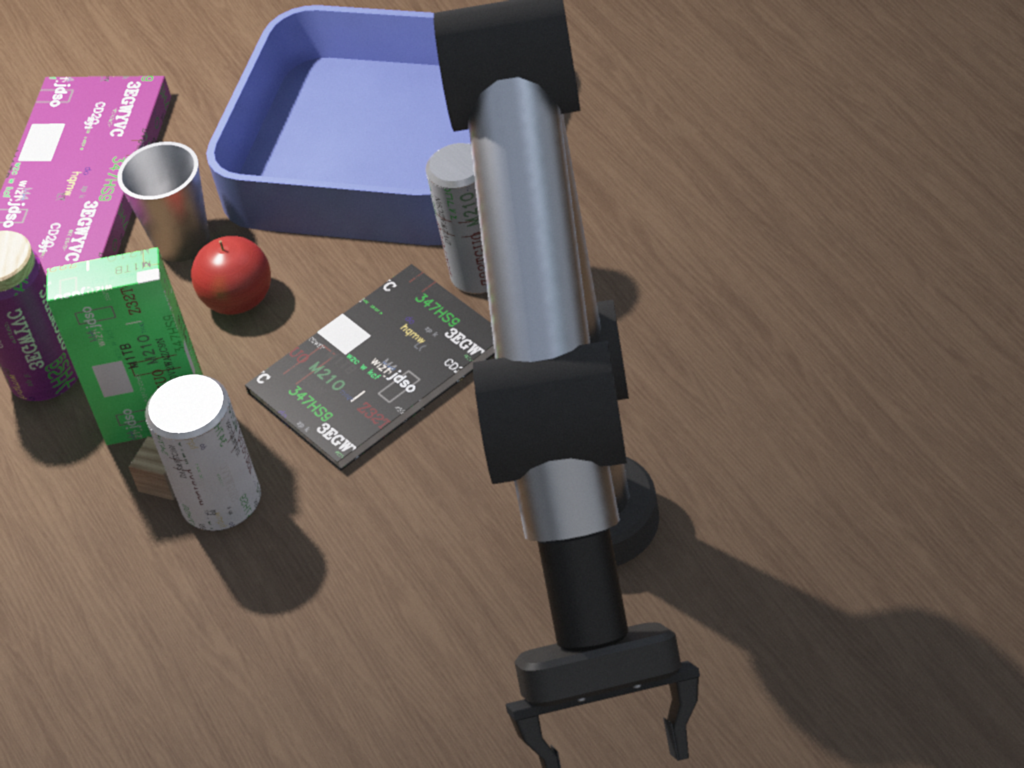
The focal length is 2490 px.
Which lies at the greater depth: the bin at pixel [336, 127] or the box at pixel [121, 336]?

The bin

Say how far the can at pixel [203, 452] is from the book at pixel [374, 366].

0.21 meters

How far back from the lens is point [419, 36]?

2.31 meters

From this vantage point, how far off is the book at pixel [374, 366]?

2.08 meters

Depth to the can at pixel [203, 452], please.

1.92 meters

What's the depth of point [315, 158] in this frame?

2.27 meters

What's the distance from my viewpoint to point [328, 214]?

2.18 meters

